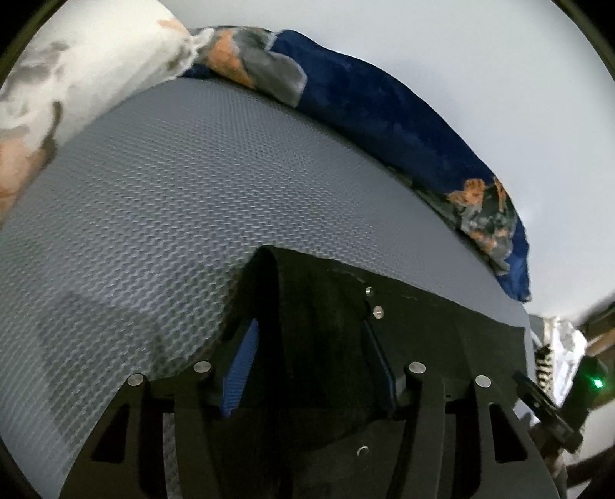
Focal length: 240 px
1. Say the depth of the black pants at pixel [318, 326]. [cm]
14.1 cm
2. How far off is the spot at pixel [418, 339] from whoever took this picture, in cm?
20.0 cm
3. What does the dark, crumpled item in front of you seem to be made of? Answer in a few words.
Black fabric
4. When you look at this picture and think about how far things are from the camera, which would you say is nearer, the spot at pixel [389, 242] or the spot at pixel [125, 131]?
the spot at pixel [125, 131]
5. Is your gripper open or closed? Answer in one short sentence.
My gripper is open.
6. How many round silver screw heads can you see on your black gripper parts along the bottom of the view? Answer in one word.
Four
